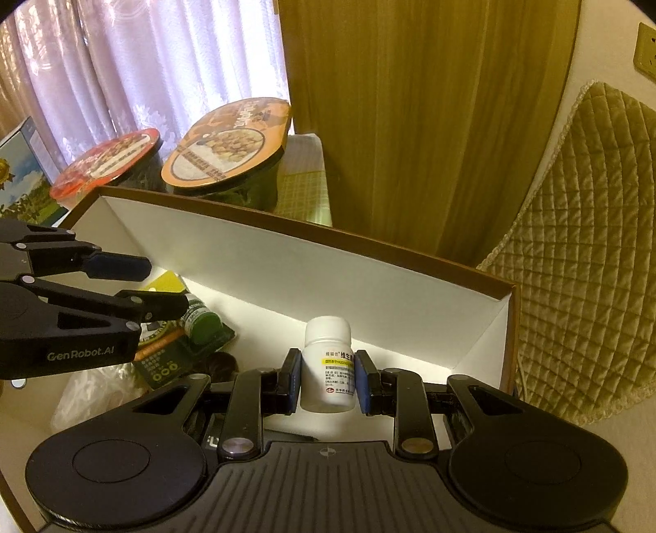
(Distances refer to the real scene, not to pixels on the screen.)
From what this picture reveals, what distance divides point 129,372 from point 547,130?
0.743m

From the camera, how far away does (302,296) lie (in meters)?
0.214

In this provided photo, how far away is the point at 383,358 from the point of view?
0.227 m

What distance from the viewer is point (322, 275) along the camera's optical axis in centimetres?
18.2

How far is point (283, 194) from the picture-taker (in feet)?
1.156

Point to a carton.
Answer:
(21, 172)

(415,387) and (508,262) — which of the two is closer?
(415,387)

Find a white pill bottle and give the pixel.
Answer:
(328, 365)

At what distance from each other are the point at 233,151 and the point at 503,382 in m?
0.278

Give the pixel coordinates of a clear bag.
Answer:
(90, 398)

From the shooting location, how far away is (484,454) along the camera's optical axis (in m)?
0.050

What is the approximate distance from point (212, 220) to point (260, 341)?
0.109 meters

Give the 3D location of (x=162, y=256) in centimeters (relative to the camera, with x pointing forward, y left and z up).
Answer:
(27.1, 16.2, 2.7)

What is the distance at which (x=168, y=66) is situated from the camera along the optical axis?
34.48 inches

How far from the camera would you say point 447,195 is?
570 mm

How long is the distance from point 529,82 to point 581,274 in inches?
13.27

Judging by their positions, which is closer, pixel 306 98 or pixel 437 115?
pixel 306 98

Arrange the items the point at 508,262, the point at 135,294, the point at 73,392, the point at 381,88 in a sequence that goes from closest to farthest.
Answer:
the point at 135,294
the point at 73,392
the point at 381,88
the point at 508,262

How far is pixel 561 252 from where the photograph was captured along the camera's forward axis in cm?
40.4

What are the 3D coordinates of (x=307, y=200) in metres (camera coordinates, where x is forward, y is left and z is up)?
(0.342, 0.022, 0.095)
